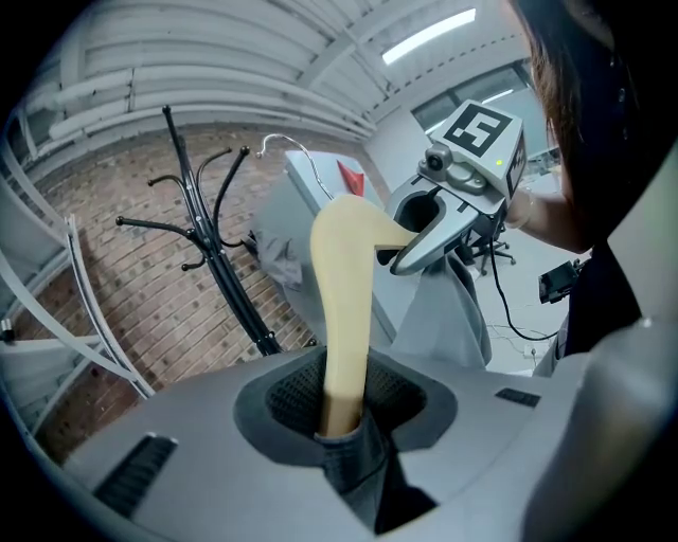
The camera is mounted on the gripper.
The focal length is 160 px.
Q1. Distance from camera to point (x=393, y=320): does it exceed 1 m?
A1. no

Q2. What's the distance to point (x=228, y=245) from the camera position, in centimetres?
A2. Roughly 36 cm.

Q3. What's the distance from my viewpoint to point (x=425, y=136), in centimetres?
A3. Estimated at 224 cm.

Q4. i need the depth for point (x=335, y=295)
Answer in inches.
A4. Looks like 4 in.

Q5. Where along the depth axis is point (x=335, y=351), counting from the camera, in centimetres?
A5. Looks like 9 cm.

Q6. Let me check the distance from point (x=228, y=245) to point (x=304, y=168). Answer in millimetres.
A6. That's roughly 321 mm.

